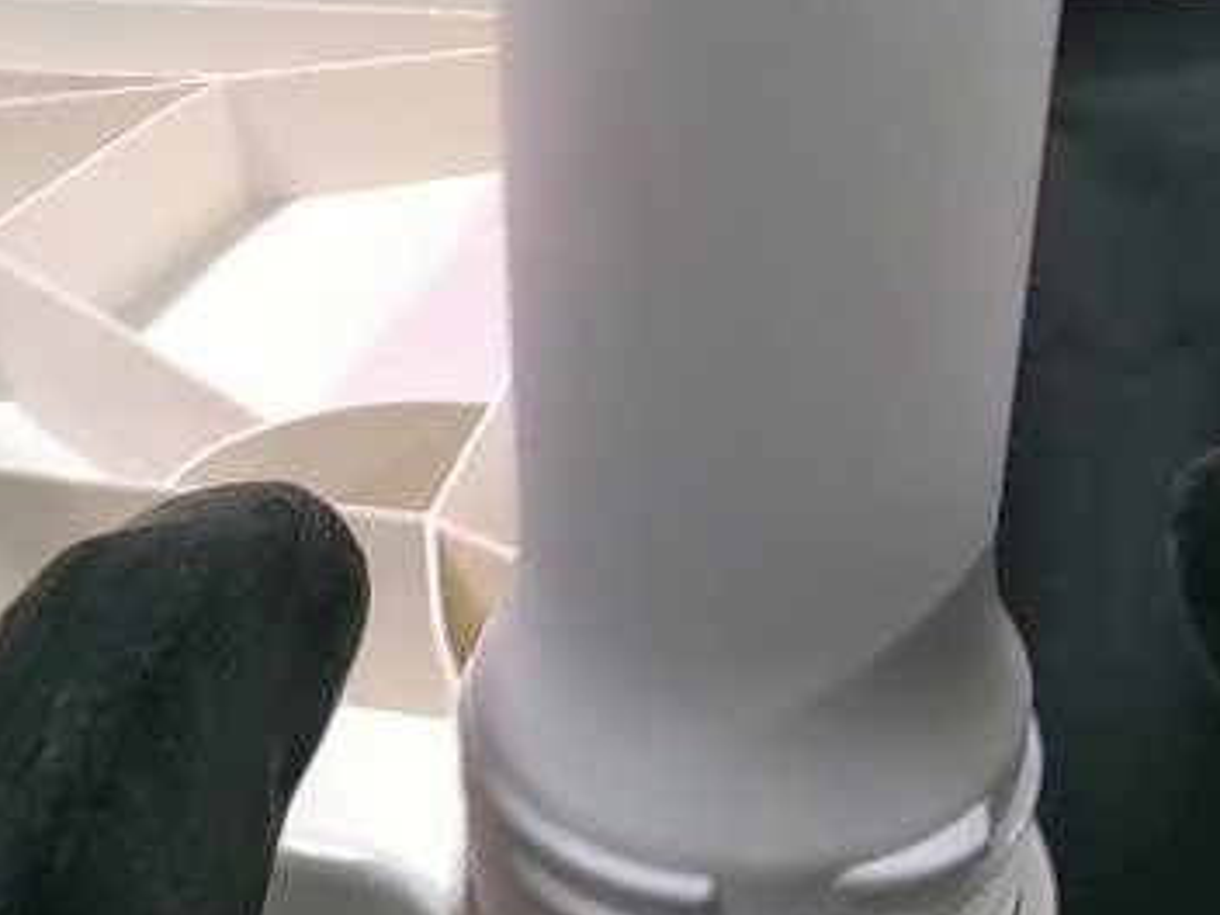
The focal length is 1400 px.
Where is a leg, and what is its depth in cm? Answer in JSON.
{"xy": [757, 265], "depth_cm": 7.9}
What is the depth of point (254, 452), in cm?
17.3
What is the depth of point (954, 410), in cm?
9.0
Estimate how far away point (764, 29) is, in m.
0.074
